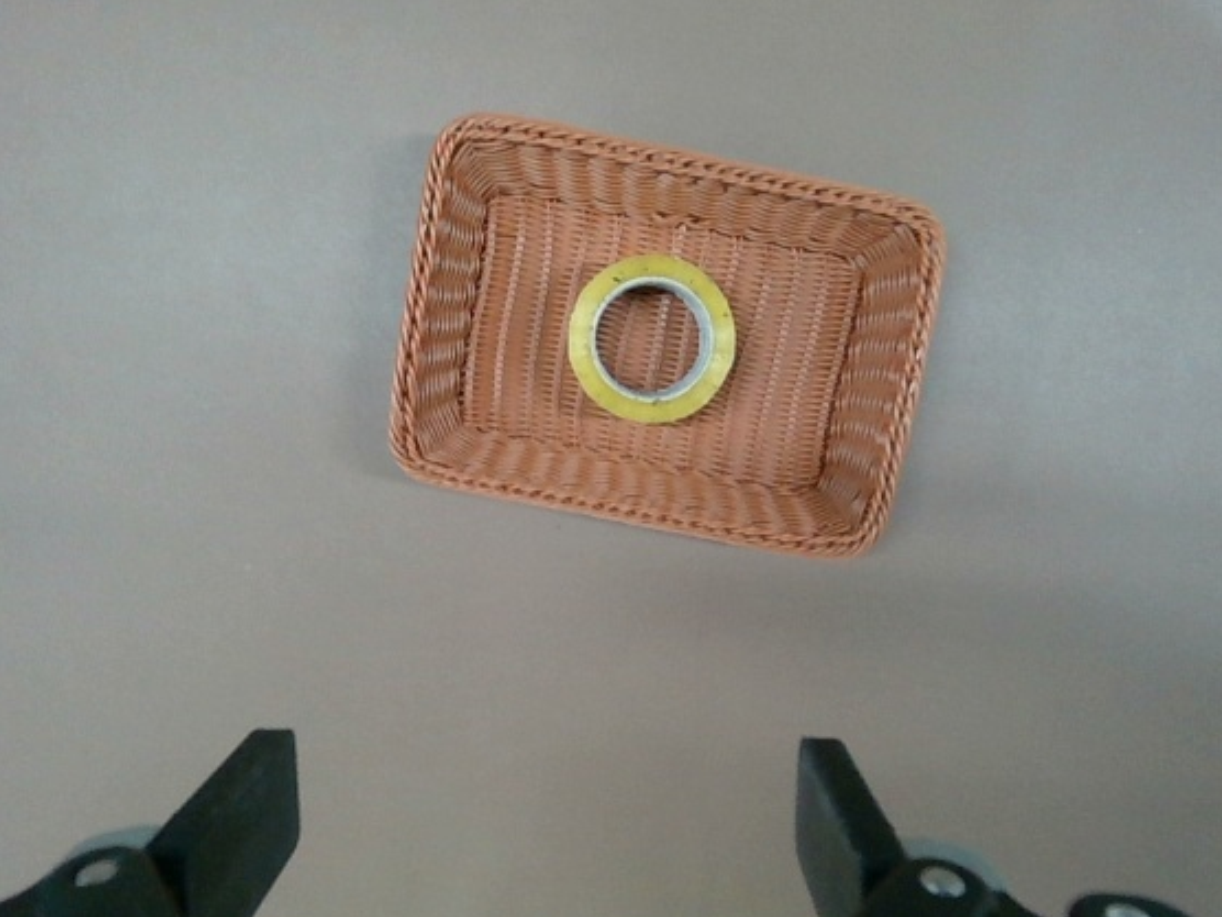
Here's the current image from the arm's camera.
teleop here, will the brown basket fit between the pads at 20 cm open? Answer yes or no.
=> no
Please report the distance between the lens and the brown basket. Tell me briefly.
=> 61.6 cm, roughly.
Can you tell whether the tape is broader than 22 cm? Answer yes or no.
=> no
